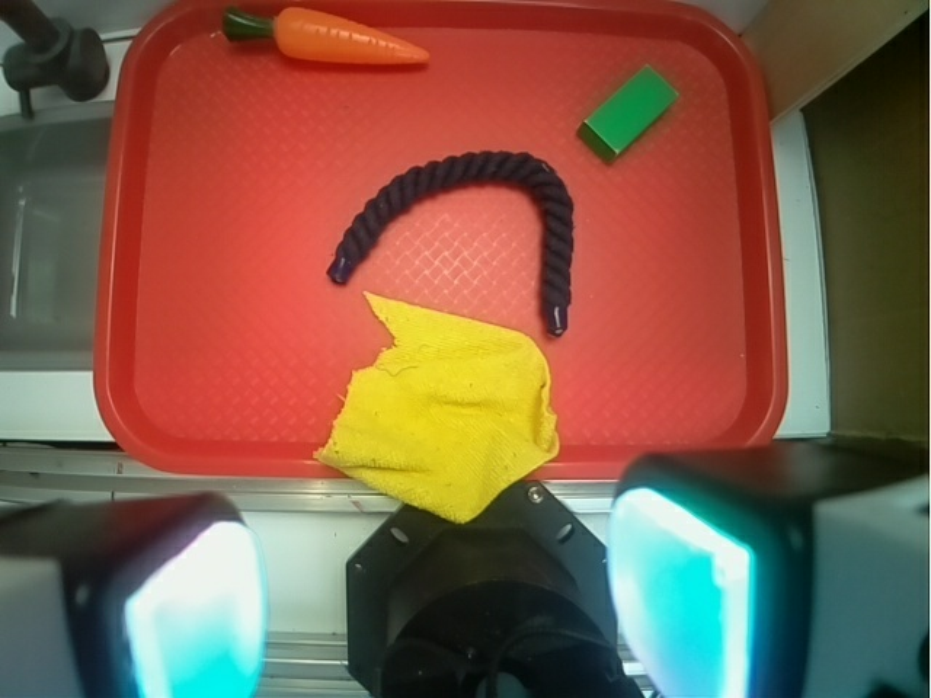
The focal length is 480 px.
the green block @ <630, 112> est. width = 1.2 inches
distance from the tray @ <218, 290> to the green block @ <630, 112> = 10.7 inches
